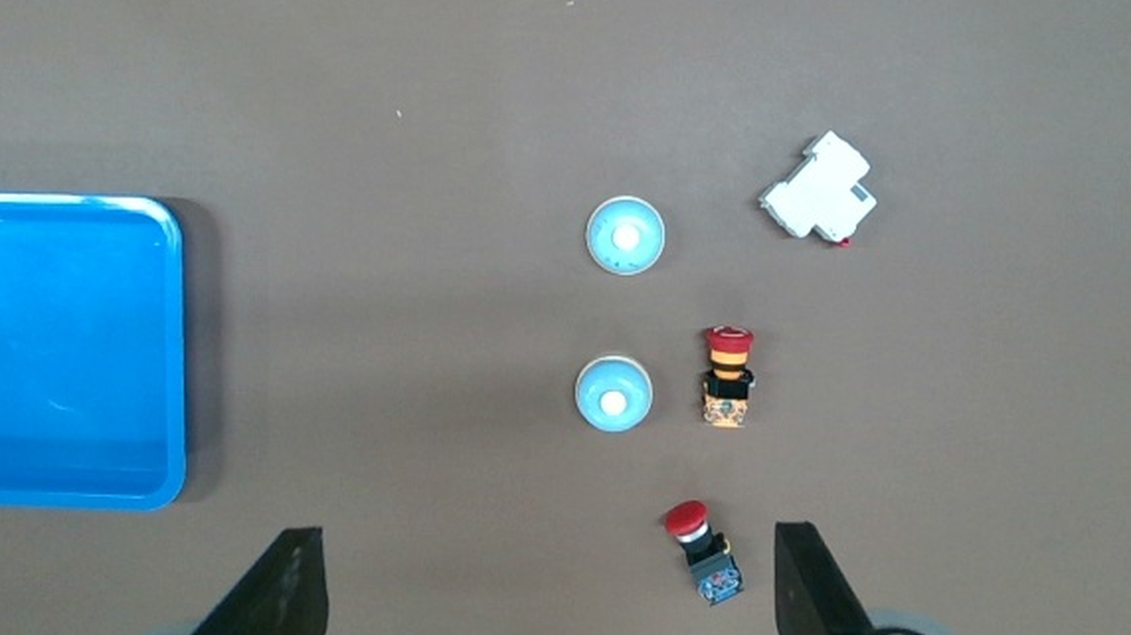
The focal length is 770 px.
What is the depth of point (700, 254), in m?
0.631
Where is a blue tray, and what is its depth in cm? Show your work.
Pixel: (74, 410)
Endpoints: (74, 196), (74, 507)
Span in pixels = 507 - 196 = 311 px
Real span ≈ 26.2 cm
Distance = focal length * real span / span in pixels = 770 * 26.2 / 311 = 64.9 cm
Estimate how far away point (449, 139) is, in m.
0.631
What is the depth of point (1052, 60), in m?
0.607
